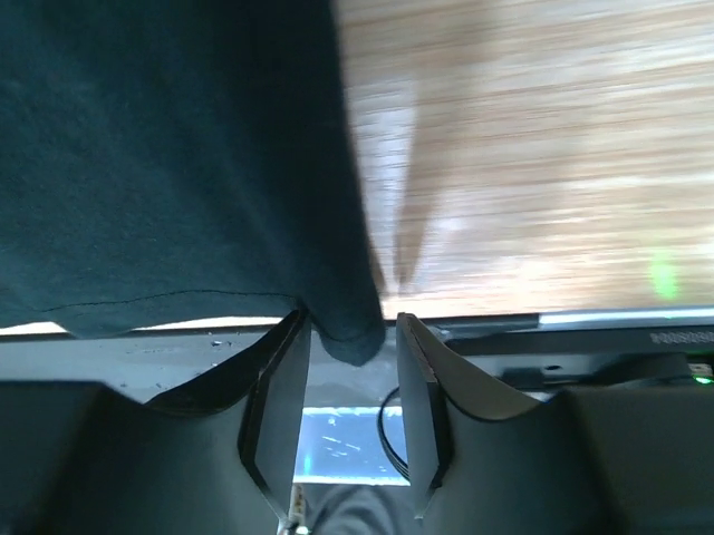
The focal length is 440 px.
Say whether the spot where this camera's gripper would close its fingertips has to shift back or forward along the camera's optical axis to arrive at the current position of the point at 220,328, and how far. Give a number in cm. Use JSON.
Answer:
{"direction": "forward", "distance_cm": 3.9}

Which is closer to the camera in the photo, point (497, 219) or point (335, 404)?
point (497, 219)

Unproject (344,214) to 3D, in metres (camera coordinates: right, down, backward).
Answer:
(-0.004, -0.014, -0.114)

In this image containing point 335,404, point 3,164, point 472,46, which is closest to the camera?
point 472,46

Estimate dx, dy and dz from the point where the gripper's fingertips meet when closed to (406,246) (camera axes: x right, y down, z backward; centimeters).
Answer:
(1.7, -2.4, 1.8)

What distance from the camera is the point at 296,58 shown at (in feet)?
0.255

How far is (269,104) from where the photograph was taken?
85mm

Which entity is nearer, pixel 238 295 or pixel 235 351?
pixel 238 295

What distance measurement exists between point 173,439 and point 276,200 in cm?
6.9

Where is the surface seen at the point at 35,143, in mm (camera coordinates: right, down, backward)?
(-70, -27, -94)

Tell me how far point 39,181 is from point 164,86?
0.046 meters

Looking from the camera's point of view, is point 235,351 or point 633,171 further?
point 235,351

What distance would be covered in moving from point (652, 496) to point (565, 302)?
0.453 feet

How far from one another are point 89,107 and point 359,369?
162 millimetres

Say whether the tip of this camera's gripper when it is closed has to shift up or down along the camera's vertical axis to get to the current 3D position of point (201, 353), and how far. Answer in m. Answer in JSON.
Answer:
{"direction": "down", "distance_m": 0.024}

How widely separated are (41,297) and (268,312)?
0.081 metres

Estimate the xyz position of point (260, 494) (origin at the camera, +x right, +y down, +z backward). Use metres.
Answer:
(-0.017, 0.040, -0.077)

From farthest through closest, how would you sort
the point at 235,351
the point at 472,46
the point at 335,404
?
the point at 335,404
the point at 235,351
the point at 472,46

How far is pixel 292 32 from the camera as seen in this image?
0.074 meters

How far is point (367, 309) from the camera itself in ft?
0.505

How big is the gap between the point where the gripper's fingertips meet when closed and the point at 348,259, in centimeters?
2.8

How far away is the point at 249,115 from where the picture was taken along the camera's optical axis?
8.7cm

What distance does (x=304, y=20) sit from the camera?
2.83 inches

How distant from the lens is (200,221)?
0.117 m

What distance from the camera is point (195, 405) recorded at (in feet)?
0.222

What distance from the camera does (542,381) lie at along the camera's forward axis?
0.202 m

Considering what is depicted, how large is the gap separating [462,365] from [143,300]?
0.116m
